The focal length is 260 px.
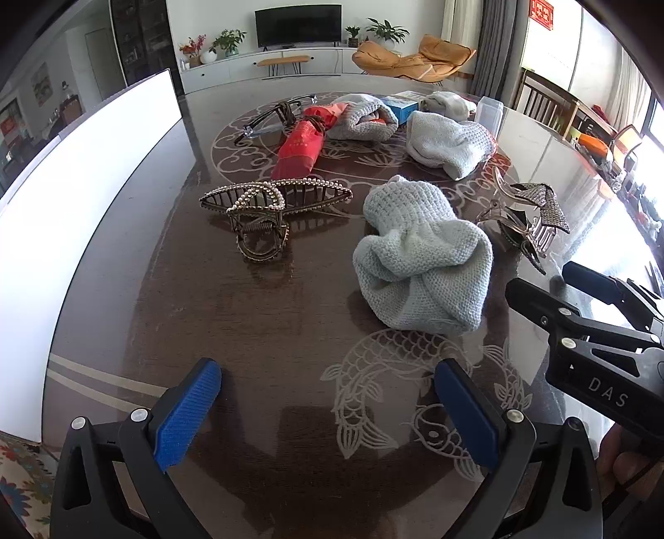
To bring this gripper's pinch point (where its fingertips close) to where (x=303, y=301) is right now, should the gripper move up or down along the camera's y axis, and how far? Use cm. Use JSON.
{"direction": "up", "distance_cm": 2.8}

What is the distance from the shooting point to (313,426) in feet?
0.332

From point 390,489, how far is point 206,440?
0.087 meters

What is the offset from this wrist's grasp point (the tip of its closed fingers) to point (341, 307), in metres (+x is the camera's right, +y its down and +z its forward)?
(0.009, -0.025, 0.002)

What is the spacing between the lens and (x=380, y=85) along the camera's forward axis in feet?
1.228

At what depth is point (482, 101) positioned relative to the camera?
208 mm

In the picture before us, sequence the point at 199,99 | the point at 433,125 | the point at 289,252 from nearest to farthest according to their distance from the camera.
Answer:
the point at 289,252 → the point at 433,125 → the point at 199,99

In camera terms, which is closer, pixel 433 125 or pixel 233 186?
pixel 233 186

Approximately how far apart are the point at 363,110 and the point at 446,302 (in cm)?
19.2

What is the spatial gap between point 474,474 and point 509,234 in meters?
0.150

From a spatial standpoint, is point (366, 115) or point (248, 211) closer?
point (248, 211)

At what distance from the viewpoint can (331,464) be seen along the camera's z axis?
0.092 metres

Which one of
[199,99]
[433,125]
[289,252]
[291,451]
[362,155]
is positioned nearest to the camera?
[291,451]

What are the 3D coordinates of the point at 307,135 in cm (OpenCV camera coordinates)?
(-1.3, -11.9, 17.3)

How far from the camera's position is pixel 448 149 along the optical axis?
17.8cm

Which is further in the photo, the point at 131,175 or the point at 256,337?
the point at 131,175

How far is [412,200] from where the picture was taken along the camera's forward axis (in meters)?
0.114

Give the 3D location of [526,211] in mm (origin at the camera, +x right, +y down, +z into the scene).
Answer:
(193, -74, 180)

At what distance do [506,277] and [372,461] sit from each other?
0.141 metres

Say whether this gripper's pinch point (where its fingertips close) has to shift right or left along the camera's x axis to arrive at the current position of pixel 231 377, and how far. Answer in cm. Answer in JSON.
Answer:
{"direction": "left", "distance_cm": 4.5}

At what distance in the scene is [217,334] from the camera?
4.89 inches

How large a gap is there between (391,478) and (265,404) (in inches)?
2.64

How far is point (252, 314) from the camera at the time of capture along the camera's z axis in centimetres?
13.0

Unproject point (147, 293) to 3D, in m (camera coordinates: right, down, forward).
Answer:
(-0.115, 0.004, 0.138)

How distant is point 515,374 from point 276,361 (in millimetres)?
131

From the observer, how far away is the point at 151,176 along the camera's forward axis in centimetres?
21.4

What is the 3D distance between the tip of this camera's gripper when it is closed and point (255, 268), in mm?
63
